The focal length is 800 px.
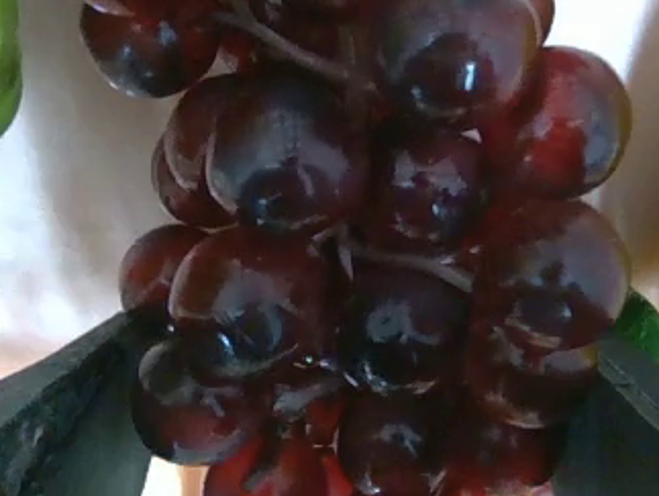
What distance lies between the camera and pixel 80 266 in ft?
0.530

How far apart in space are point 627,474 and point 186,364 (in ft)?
0.184

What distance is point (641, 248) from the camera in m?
0.155

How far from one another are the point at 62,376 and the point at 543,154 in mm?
64

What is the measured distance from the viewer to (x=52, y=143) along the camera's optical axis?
0.143 meters

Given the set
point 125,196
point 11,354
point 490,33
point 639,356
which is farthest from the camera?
point 11,354

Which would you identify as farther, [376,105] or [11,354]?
[11,354]

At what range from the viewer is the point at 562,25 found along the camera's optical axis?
4.97 inches

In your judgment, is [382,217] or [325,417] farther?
[325,417]

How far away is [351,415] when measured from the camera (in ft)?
0.380

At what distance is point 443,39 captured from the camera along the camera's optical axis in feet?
0.270

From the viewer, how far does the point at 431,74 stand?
84mm

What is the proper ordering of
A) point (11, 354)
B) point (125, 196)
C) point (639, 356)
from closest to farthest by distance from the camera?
point (639, 356)
point (125, 196)
point (11, 354)

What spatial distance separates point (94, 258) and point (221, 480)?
60 millimetres

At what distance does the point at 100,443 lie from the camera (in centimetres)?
10.5

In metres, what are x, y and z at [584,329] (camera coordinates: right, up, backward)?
(0.031, -0.010, -0.097)

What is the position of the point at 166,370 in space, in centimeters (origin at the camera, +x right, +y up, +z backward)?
(-2.2, -1.6, -11.0)

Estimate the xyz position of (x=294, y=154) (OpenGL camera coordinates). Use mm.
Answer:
(-4, 11, -91)

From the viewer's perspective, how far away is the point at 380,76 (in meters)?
0.087

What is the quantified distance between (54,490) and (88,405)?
0.013 metres

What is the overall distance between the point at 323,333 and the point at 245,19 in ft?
0.134

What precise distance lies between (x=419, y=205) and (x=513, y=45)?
2.2cm

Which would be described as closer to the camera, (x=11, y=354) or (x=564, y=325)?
(x=564, y=325)
